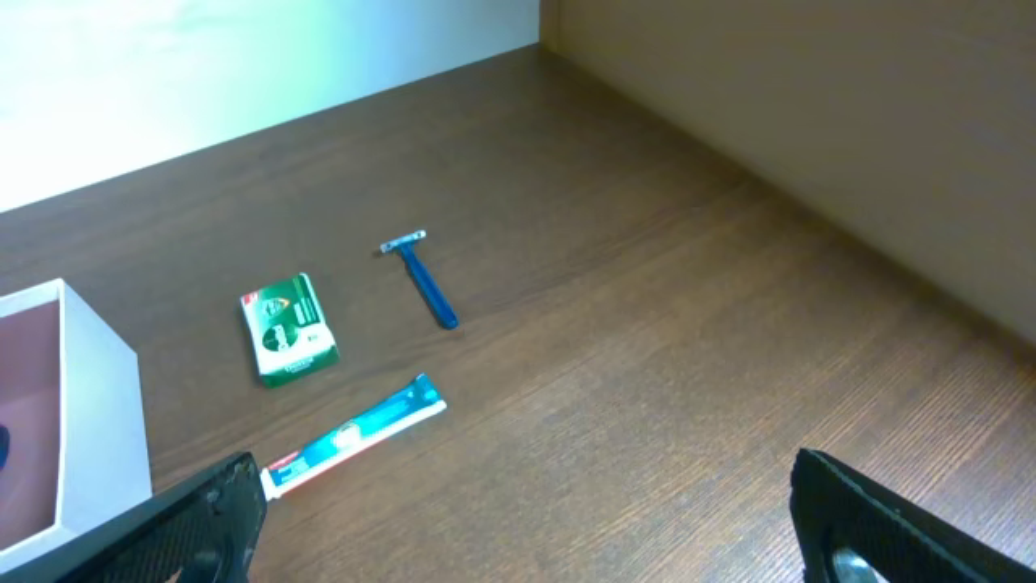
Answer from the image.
<question>width of the green packet seen at x=293, y=340? Measure in centimeters. Number only.</question>
<answer>5.5</answer>
